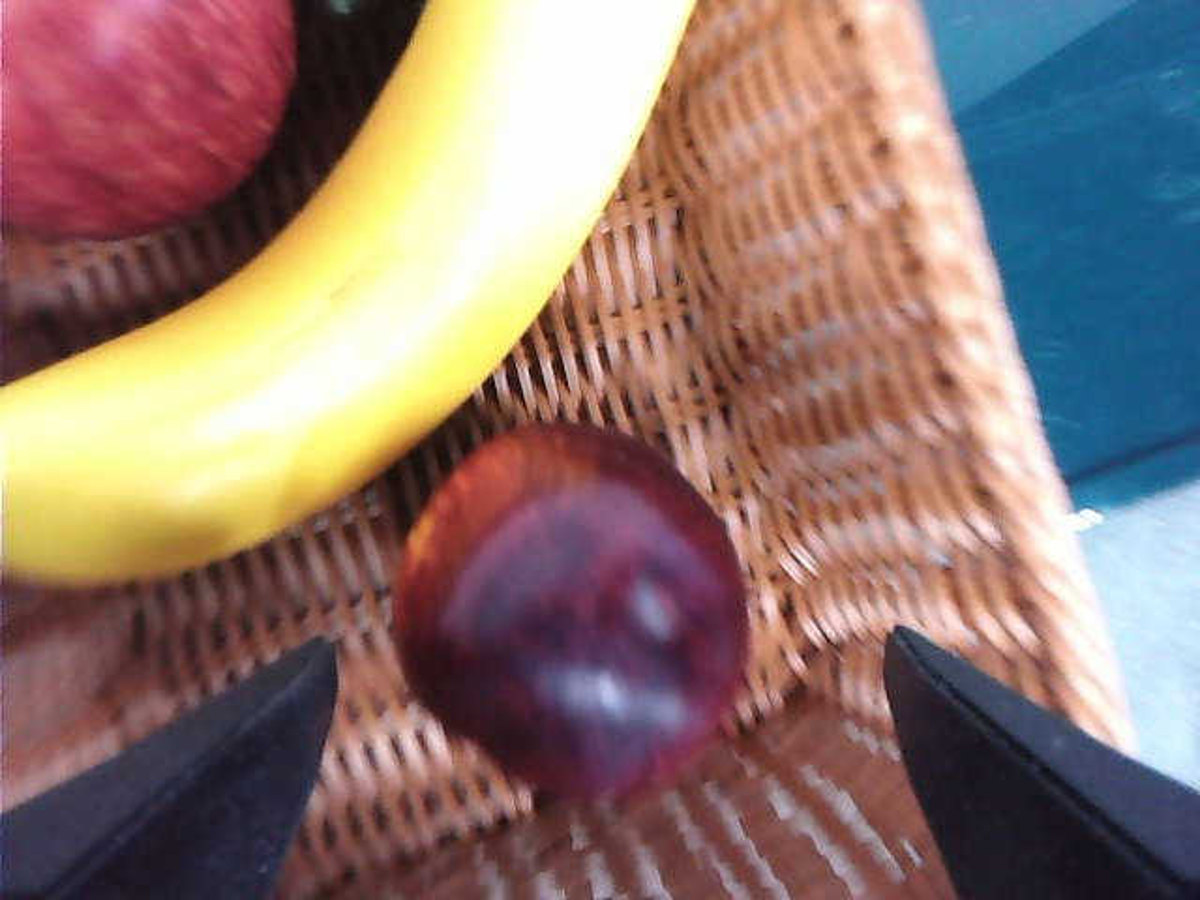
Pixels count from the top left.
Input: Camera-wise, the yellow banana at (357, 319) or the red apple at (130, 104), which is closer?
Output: Should be the red apple.
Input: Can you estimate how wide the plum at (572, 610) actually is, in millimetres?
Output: Close to 56 millimetres.
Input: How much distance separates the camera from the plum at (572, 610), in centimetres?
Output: Around 12 centimetres.
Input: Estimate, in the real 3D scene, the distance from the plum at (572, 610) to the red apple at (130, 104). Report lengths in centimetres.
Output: 9 centimetres
